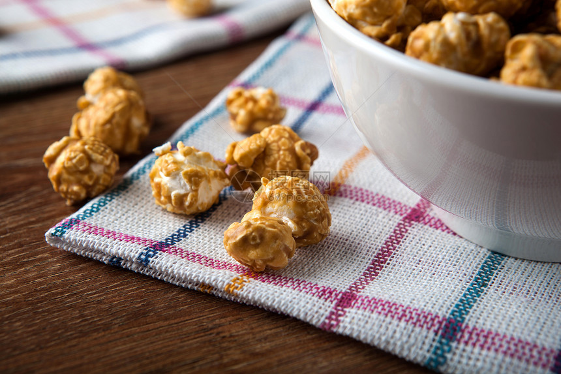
Compute the real length of the caramel popcorn piece seen at <461, 42>. (in millimeters) Use a full sentence. The longest side of the caramel popcorn piece seen at <461, 42> is approximately 32 mm.
What's the z-distance of the caramel popcorn piece seen at <461, 42> from the camera, in millimeters? Use a full sentence. The photo places the caramel popcorn piece seen at <461, 42> at a depth of 272 mm.
